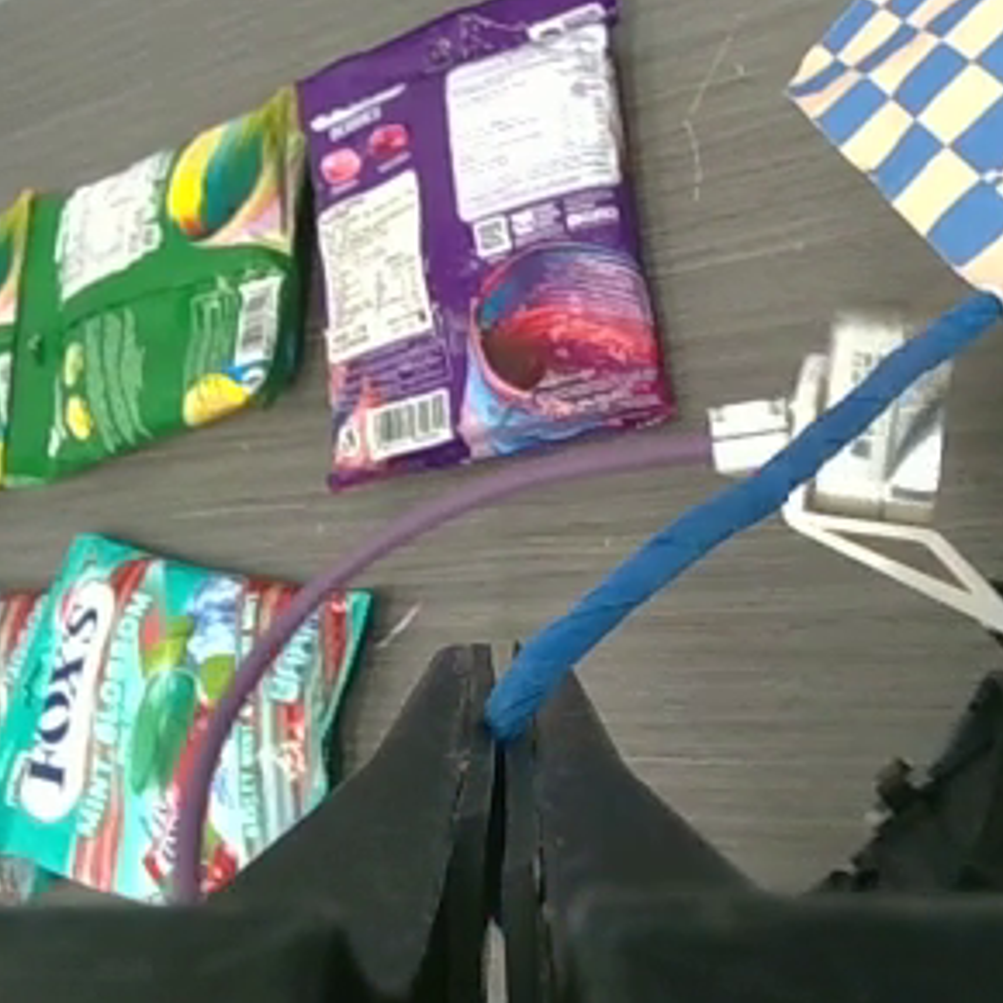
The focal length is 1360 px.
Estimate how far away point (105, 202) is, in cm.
58.8
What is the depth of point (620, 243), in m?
0.440
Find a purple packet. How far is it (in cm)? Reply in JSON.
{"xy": [489, 306], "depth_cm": 45.6}
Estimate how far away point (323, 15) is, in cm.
56.1
